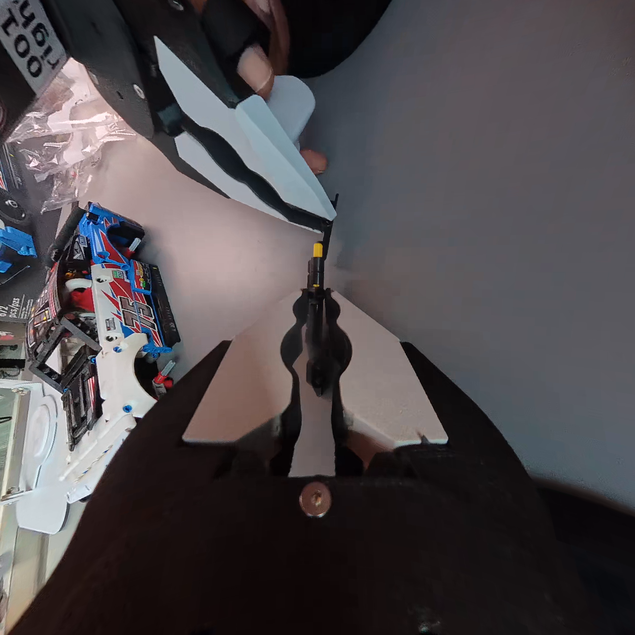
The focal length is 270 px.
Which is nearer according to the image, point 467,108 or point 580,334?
point 580,334

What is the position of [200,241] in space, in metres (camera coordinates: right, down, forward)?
(-0.107, -0.070, 0.243)

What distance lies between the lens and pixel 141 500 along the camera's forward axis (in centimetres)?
5.3

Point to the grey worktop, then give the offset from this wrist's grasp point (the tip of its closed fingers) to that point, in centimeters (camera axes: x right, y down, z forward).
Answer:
(481, 172), offset (7.9, -5.6, -2.4)

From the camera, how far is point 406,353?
9.1 centimetres

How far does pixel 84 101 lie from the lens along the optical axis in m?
0.377

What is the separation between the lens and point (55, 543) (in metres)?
0.295

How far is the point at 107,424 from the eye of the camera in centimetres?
18.1

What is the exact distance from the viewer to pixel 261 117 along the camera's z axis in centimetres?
11.9

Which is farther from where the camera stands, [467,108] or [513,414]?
[467,108]

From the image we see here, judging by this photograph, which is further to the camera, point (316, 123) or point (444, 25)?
point (316, 123)

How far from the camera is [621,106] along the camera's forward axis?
0.346ft

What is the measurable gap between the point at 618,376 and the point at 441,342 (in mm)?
58

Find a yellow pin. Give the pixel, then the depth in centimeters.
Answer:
[317, 249], 14.7 centimeters

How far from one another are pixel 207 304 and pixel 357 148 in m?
0.162

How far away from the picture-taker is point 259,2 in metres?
0.143

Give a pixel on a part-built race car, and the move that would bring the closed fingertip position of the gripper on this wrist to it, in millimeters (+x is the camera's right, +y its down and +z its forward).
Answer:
[113, 329], offset (-162, 24, 59)

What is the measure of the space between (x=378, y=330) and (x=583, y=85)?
0.137 m

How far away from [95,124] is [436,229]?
487 mm

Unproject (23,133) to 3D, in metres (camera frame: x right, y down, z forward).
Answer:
(-0.427, -0.268, 0.388)
